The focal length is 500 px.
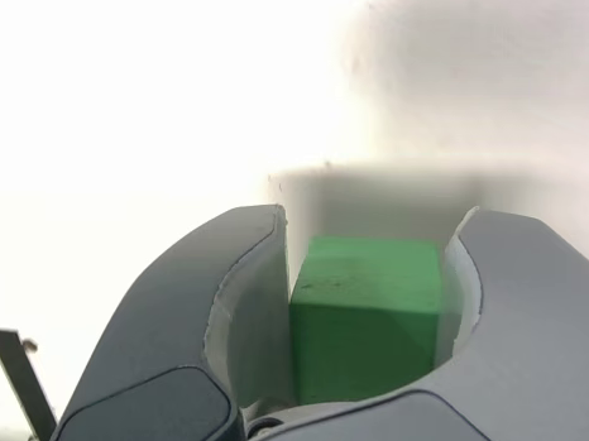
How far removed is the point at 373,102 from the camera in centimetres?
16.6

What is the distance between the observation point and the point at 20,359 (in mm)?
255

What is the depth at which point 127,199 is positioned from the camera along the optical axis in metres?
0.199

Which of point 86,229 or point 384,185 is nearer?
point 384,185

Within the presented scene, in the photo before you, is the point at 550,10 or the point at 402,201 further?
the point at 402,201

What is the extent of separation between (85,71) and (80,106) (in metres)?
0.014

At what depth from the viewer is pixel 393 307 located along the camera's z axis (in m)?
0.118

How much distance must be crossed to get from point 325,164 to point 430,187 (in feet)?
0.124

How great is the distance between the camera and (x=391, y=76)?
0.162 meters

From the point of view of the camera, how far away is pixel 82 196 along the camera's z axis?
0.202m

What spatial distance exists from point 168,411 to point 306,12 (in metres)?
0.130

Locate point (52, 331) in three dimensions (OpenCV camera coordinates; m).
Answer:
(-0.122, 0.056, 0.241)

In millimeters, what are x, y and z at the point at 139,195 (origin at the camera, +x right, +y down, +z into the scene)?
(-62, -10, 197)

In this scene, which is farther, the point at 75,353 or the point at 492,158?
the point at 75,353

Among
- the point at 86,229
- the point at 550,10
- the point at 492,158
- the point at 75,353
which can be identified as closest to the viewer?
the point at 550,10

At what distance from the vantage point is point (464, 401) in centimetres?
6.0

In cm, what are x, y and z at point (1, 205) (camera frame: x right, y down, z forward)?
(-12.7, -0.7, 21.1)

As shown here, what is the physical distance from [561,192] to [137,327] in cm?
14.9

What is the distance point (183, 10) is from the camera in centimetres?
16.3

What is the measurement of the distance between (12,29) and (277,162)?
0.105m

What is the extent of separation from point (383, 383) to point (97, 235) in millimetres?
142

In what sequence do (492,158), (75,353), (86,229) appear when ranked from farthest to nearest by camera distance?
(75,353)
(86,229)
(492,158)

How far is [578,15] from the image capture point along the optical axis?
146 millimetres
